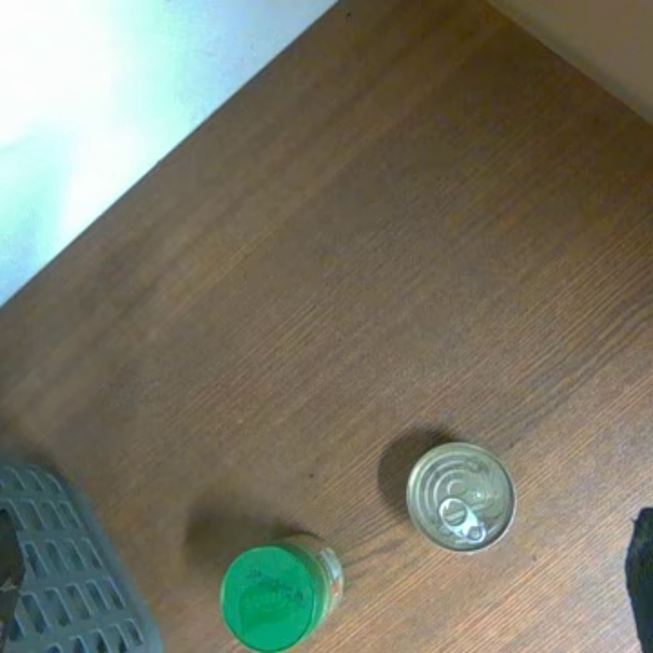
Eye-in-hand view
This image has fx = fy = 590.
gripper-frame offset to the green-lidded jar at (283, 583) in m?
left by 0.030 metres, then down by 0.239 metres, then forward by 0.204 metres
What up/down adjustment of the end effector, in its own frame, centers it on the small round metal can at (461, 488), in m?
down by 0.208 metres
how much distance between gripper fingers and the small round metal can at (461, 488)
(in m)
0.345 metres
